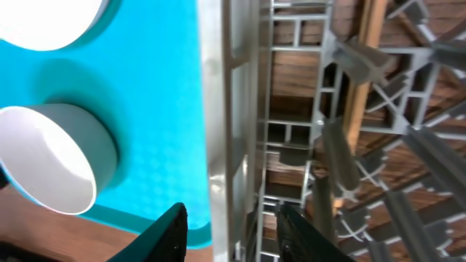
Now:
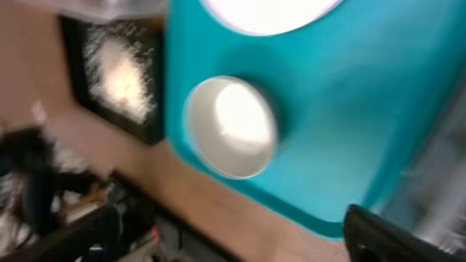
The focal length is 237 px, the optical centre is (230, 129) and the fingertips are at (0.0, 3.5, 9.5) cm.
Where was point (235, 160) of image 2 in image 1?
[69, 194]
